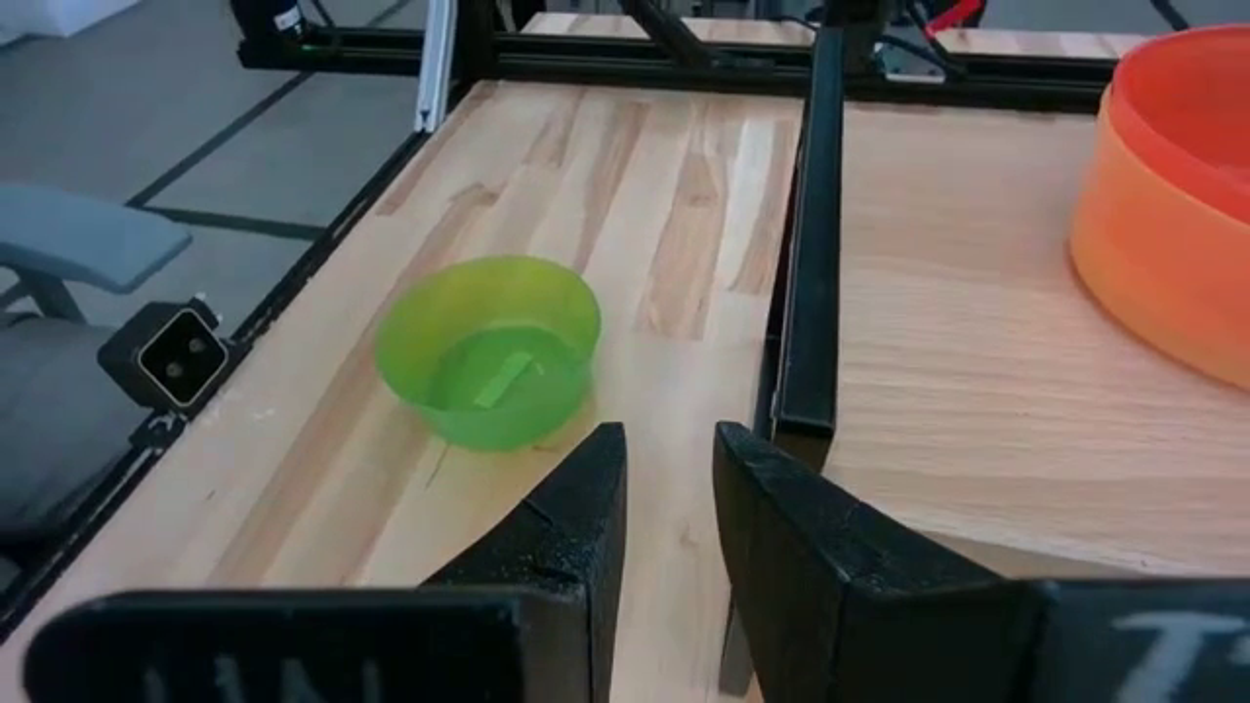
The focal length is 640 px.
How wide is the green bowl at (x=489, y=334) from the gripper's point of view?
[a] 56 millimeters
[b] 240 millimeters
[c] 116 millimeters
c
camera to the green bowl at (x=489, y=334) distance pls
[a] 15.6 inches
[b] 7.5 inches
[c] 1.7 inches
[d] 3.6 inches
a
